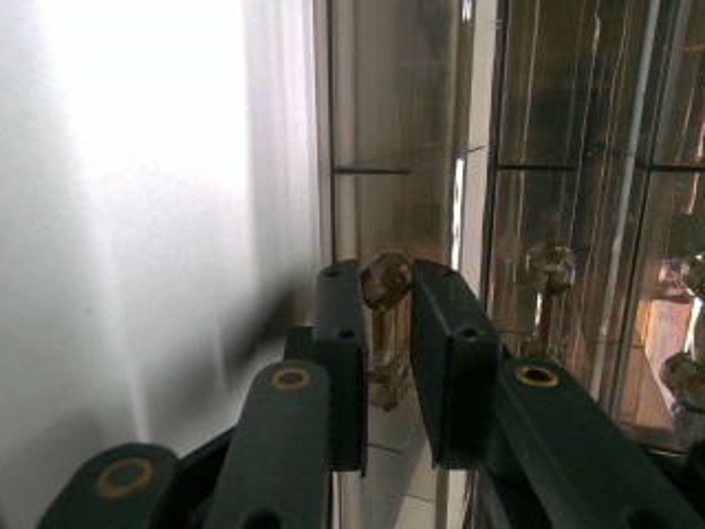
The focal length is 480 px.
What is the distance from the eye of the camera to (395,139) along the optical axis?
0.110 metres

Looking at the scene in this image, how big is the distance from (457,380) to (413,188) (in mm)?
53

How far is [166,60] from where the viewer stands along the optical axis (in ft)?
0.210

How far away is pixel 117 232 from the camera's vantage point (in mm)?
60

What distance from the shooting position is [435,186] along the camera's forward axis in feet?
0.382

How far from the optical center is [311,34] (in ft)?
0.285

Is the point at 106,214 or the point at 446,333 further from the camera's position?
the point at 446,333

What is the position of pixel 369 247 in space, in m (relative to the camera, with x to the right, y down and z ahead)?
(0.004, -0.004, 0.119)

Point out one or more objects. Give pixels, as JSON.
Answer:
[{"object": "drawer handle", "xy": [386, 331]}]

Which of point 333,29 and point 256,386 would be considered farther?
point 333,29

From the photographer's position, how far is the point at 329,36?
0.093 m

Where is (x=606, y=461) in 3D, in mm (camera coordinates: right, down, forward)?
(28, 22, 53)

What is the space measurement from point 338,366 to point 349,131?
0.055 meters

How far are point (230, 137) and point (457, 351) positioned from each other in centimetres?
5.1

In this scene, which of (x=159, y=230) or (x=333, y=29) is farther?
(x=333, y=29)

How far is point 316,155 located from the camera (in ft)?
0.310

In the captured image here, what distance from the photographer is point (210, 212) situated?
0.077 m

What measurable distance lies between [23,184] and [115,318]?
2.0 centimetres
